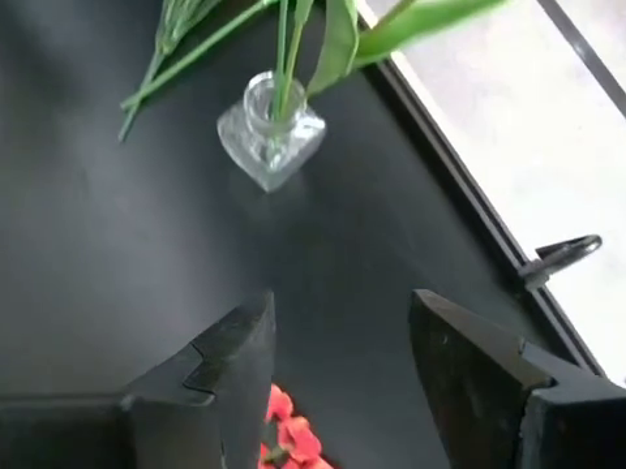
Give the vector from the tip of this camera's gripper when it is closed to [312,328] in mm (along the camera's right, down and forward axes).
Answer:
(-11, 71, 292)

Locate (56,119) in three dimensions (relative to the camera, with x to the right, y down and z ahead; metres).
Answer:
(-0.250, -0.113, 0.408)

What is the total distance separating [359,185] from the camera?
0.439 metres

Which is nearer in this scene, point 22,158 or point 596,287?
point 22,158

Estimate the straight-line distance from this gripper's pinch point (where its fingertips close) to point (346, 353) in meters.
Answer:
0.307

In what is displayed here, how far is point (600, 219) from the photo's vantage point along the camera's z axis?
4.828 feet

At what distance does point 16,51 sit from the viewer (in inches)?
16.40

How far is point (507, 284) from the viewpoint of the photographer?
0.441 meters

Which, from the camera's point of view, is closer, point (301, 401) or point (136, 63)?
point (301, 401)

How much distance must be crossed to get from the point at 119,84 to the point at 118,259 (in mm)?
181

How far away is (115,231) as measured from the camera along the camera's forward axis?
1.290ft

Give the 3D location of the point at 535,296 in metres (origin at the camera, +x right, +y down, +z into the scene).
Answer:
(0.225, 0.063, 0.426)

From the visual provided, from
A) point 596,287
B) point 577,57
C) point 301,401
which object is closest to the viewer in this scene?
point 301,401

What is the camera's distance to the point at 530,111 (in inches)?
59.87

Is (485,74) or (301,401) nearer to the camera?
(301,401)

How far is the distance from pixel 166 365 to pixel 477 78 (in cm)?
167.8

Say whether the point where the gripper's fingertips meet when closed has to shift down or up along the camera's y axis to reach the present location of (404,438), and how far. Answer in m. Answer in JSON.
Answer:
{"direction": "down", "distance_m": 0.172}

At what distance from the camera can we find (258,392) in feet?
0.277

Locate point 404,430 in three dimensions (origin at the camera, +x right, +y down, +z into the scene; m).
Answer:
(0.086, 0.184, 0.393)

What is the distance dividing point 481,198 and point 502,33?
144.7 cm

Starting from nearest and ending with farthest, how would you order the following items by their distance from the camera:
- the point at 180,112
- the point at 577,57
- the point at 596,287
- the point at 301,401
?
1. the point at 301,401
2. the point at 180,112
3. the point at 596,287
4. the point at 577,57

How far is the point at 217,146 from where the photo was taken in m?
0.426

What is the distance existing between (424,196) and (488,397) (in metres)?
0.395

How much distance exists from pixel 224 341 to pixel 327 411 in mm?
345

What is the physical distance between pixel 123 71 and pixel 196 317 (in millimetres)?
262

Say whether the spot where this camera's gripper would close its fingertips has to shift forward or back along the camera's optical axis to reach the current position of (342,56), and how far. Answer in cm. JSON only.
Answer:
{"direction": "forward", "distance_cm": 9.9}

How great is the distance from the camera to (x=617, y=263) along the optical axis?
144.7 cm
